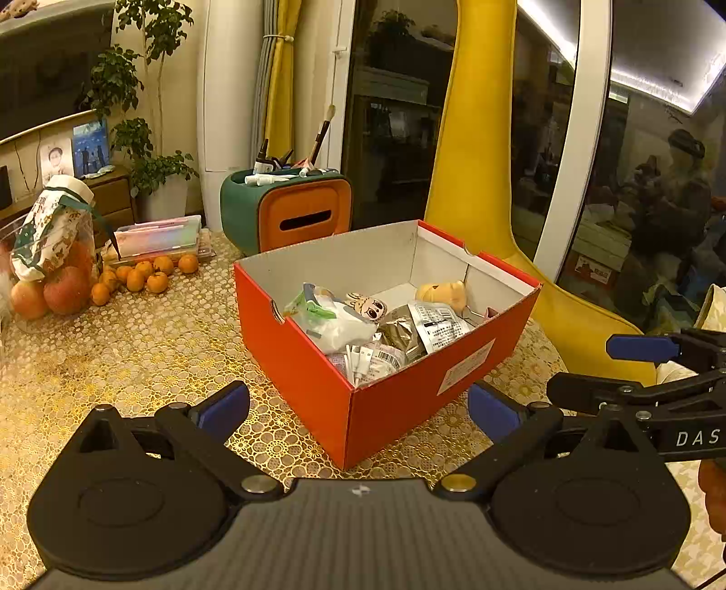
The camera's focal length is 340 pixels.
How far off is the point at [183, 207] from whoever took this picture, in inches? 60.8 inches
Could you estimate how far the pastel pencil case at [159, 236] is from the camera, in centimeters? 51.8 centimeters
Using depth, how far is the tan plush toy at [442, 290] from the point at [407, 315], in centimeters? 7.6 centimeters
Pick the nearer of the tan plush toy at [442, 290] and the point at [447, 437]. the point at [447, 437]
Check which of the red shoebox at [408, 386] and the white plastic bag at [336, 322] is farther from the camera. the white plastic bag
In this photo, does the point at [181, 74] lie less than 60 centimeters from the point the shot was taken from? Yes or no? no
